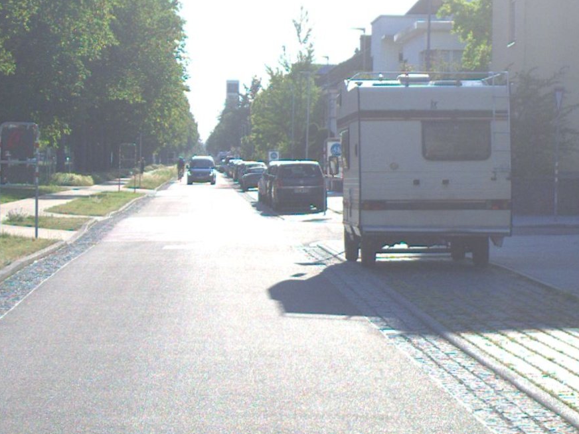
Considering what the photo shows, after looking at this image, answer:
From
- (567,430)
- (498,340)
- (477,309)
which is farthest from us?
(477,309)

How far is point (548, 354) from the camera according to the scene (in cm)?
1923

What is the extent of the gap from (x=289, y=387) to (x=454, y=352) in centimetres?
421

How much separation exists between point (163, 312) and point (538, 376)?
729 centimetres

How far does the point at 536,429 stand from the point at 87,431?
2.74 metres

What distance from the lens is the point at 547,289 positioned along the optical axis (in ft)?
92.0

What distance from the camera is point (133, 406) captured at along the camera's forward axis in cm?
1448

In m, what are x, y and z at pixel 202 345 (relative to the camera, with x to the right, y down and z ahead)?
(-0.75, 1.09, 19.43)

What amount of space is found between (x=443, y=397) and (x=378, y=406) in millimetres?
796

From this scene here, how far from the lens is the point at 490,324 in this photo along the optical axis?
75.1 ft

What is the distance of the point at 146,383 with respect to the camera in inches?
629

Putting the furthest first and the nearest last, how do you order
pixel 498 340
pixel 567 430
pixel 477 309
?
pixel 477 309, pixel 498 340, pixel 567 430

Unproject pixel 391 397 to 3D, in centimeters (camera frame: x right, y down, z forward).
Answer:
(69, 121, 1540)

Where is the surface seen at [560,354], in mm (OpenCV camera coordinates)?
(2274, 1148, 19225)

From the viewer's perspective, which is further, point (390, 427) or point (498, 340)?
point (498, 340)

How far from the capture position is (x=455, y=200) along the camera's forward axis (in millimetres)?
31836

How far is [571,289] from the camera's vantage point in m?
27.7

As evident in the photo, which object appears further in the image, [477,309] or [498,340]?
[477,309]

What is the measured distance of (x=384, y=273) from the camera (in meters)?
32.3

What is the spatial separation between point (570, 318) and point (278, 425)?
34.5ft

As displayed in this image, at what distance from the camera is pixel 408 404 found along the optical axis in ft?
49.3

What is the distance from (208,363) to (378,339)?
3614 millimetres
